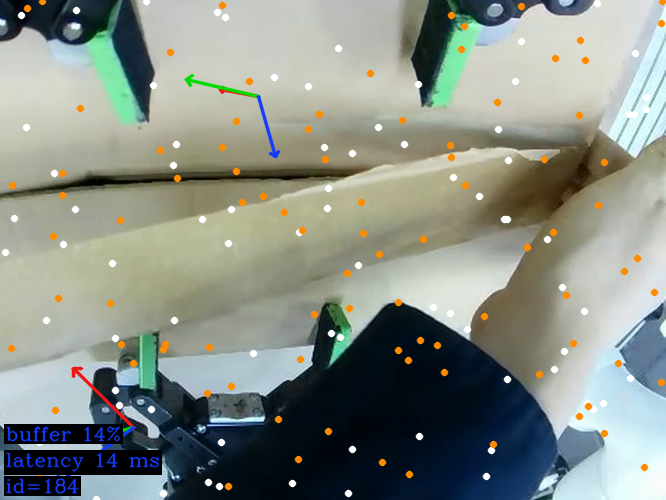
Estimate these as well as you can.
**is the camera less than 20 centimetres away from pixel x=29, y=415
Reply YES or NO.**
NO

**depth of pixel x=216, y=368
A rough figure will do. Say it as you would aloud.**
Forty-eight centimetres

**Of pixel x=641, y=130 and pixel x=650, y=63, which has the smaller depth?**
Pixel x=650, y=63

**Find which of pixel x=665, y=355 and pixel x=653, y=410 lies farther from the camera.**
Pixel x=665, y=355

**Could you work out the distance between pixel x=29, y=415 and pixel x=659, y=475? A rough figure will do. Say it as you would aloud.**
Seventy-two centimetres

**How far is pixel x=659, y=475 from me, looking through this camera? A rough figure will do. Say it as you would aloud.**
Forty-four centimetres

